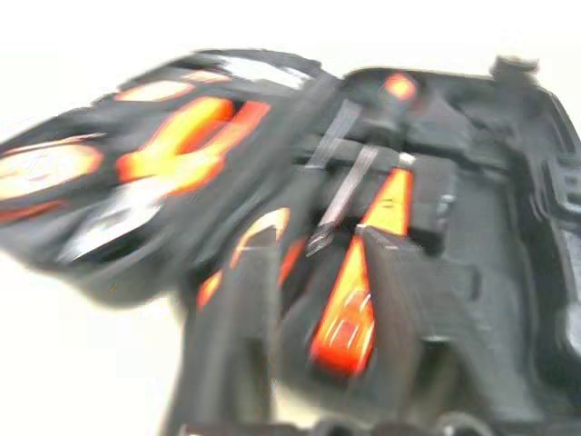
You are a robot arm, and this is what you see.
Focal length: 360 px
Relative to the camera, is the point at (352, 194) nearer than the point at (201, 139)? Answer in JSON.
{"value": true}
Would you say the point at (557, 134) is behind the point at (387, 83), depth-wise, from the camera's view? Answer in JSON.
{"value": false}
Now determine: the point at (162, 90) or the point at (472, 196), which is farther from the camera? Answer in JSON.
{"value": "point at (162, 90)"}
